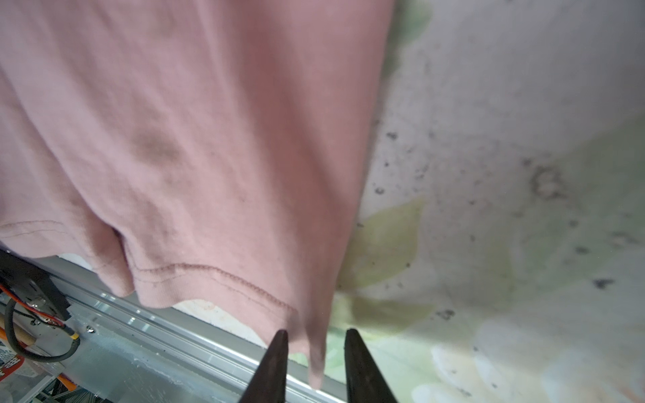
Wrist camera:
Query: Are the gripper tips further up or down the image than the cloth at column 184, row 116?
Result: In the image, the gripper tips appear further down.
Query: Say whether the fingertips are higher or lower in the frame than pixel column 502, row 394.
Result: The fingertips are higher in the frame.
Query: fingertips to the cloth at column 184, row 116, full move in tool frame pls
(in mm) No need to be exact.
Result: 37 millimeters to the left, 81 millimeters up and 9 millimeters forward from the fingertips.
